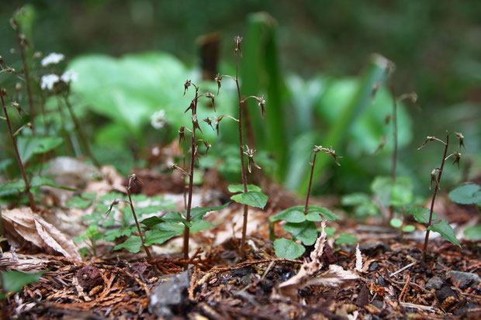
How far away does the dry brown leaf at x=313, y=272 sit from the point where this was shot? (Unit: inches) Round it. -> 9 inches, roughly.
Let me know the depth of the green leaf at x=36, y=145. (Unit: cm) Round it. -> Its depth is about 30 centimetres.
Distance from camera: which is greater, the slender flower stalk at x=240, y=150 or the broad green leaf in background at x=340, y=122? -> The broad green leaf in background is the more distant one.
